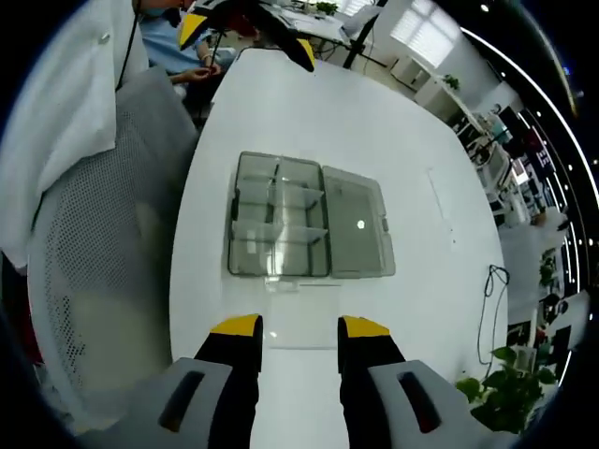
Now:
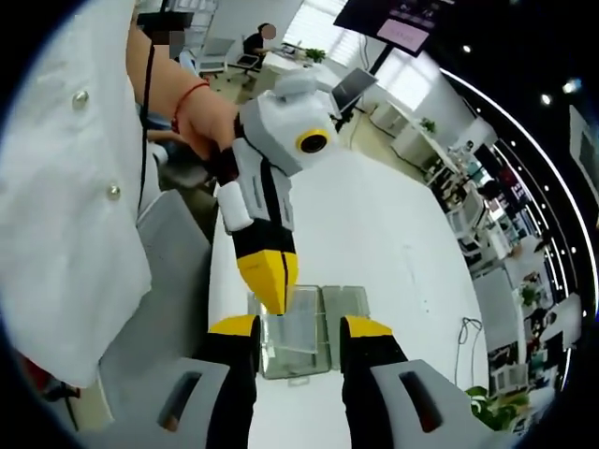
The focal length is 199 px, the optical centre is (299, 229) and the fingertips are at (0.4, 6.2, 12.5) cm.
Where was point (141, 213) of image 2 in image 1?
[124, 83]
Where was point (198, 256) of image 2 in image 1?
[183, 141]
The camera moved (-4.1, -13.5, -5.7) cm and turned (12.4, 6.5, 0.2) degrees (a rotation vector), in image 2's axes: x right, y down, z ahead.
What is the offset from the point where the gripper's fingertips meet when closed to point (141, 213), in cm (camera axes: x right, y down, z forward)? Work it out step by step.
Match in image 1: (124, 83)
Lens distortion: too large to triangulate
Depth ≈ 18.3 cm
Right of the camera ≈ -19.1 cm
Down from the camera ≈ -1.9 cm
Offset = (right, down, depth) - fingertips = (-19.1, -1.9, 18.3) - (0.4, 6.2, 12.5) = (-19.5, -8.1, 5.8) cm
Would closing now pinch that exact spot? no
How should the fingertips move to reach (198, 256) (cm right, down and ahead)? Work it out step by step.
Match in image 1: (183, 141)
Lens distortion: too large to triangulate
Depth ≈ 31.4 cm
Right of the camera ≈ -17.7 cm
Down from the camera ≈ 4.8 cm
Offset = (right, down, depth) - fingertips = (-17.7, 4.8, 31.4) - (0.4, 6.2, 12.5) = (-18.1, -1.4, 18.9) cm
Would closing now pinch that exact spot? no
